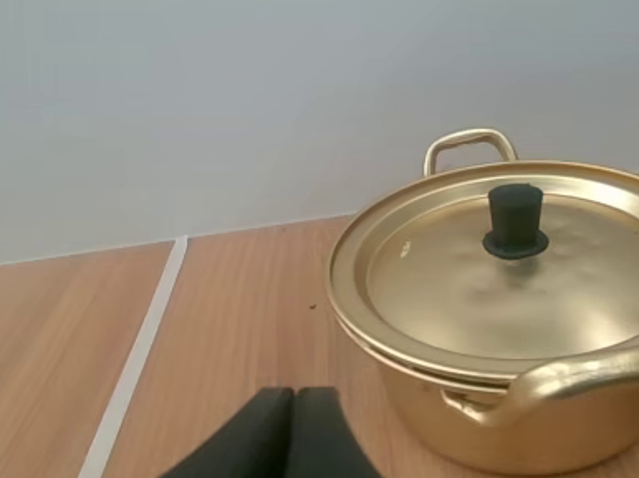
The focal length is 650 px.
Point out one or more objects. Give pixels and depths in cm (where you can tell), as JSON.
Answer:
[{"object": "golden pot", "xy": [533, 427]}, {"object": "black knob", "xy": [517, 219], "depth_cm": 26.1}]

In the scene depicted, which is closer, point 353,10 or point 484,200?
point 484,200

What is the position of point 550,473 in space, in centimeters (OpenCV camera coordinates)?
(9.4, 9.6, 25.0)

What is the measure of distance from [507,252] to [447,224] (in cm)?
4.7

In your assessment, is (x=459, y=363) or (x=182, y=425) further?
(x=182, y=425)

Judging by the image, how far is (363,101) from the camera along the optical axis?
45.8 cm

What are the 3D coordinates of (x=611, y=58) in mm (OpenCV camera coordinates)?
(203, -126, 437)

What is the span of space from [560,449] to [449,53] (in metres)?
0.289

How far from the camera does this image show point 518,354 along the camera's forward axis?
0.743 ft

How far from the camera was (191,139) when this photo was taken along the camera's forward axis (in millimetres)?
475

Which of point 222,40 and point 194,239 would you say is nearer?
point 222,40

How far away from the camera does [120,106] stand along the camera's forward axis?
46.3 cm

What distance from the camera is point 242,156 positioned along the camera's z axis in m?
0.481

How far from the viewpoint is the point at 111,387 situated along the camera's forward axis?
0.367 meters

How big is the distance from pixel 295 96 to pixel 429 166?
137 millimetres

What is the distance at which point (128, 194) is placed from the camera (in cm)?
49.9

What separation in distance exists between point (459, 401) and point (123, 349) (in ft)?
0.791

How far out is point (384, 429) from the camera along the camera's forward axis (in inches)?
11.80
